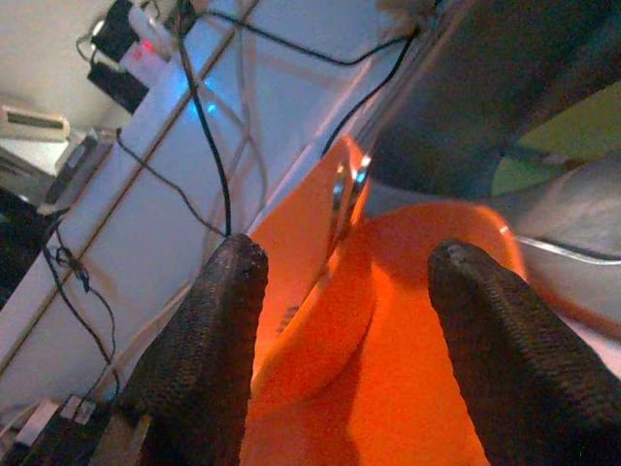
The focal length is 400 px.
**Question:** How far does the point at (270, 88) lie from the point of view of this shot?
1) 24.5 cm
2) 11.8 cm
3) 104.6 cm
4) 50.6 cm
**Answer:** 4

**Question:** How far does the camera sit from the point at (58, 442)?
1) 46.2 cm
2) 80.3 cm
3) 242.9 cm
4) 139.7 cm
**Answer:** 1

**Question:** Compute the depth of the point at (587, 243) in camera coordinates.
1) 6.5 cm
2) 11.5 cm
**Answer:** 2

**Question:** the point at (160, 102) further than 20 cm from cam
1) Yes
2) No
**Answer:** 1

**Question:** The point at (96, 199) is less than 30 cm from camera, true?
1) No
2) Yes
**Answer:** 1

